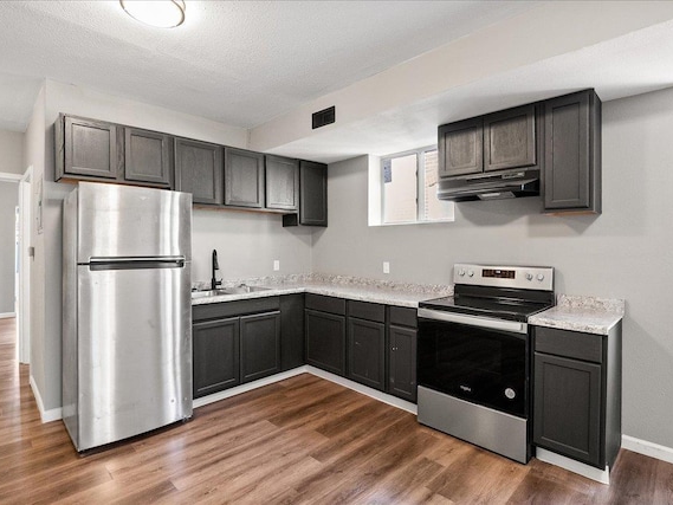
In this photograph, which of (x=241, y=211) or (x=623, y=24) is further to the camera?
(x=241, y=211)

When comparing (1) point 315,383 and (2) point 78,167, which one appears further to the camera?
(1) point 315,383

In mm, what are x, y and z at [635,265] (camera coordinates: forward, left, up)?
(2486, -1938, -84)

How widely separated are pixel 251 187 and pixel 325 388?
2.11m

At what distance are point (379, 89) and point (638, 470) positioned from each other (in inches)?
117

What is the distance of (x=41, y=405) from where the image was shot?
3022 mm

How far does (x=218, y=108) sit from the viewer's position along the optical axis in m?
3.52

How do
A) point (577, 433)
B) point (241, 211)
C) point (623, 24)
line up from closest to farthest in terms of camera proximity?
point (623, 24)
point (577, 433)
point (241, 211)

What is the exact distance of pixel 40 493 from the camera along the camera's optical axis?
2092 mm

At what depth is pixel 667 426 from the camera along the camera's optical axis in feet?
7.80

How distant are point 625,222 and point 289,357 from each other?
9.83ft

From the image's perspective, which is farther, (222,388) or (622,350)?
(222,388)

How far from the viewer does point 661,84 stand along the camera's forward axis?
91.0 inches

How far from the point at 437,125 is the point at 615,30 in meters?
1.42

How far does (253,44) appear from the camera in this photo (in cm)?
241

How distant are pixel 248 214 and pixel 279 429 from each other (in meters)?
2.32

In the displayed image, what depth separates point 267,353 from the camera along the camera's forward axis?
366 cm

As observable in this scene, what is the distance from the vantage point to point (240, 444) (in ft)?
8.60

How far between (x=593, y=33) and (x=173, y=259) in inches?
113

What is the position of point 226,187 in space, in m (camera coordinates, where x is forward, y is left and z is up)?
(3.70, 1.06, 0.63)

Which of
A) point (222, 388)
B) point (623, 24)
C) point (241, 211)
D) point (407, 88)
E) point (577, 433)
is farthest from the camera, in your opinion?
point (241, 211)

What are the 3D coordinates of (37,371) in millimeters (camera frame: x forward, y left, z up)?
(3323, 2589, -1033)

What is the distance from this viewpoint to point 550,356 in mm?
2299
